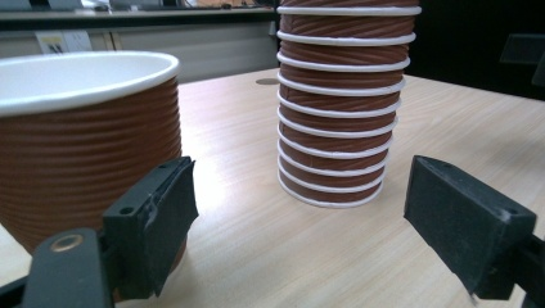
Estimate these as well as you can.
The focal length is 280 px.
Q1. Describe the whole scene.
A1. A stack of brown ribbed cups with white rims stands upside down or nested on a light wood-look table, and another brown cup with a white rim is on the left. The black fingers of a gripper reach in from the lower left and right. Part of a counter or cabinet and a dark area are in the background.

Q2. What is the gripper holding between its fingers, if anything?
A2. Nothing

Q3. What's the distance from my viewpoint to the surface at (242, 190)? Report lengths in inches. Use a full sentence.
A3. In this image, the depth of the surface at (242, 190) is roughly 8.9 inches.

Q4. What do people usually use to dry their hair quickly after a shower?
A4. A hair dryer

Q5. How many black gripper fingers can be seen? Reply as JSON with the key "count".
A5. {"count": 2}

